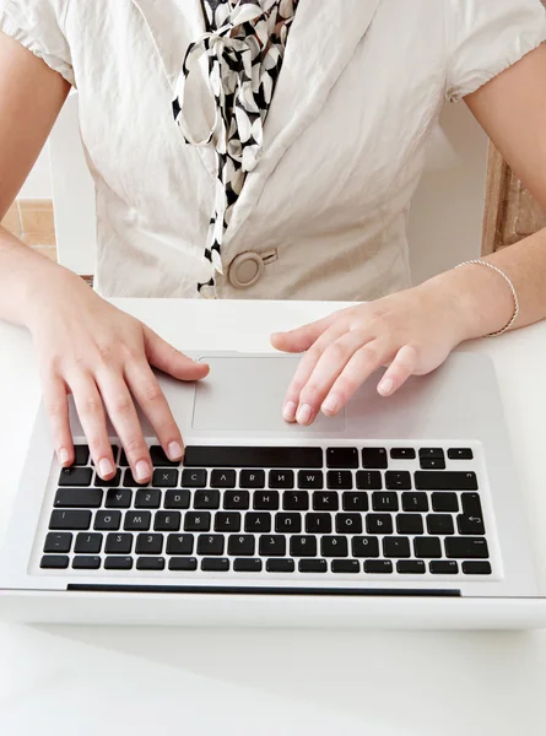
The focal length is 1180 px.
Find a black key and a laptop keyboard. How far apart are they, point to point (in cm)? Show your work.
Black key: pixel (253, 456), depth ≈ 75.5 cm
Laptop keyboard: pixel (273, 514), depth ≈ 71.6 cm
Offset in the image plane ≈ 3.5 cm
Depth offset = 75.5 − 71.6 = 3.9 cm
Straight-line distance = √(offset in the image plane² + depth offset²) = √(3.5² + 3.9²) = 5.2 cm
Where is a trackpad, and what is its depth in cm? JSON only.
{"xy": [250, 398], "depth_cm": 80.6}
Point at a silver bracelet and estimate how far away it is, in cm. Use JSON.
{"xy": [509, 285], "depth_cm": 90.9}
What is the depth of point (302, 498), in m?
0.725
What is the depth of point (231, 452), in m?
0.757
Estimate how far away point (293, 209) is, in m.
1.057
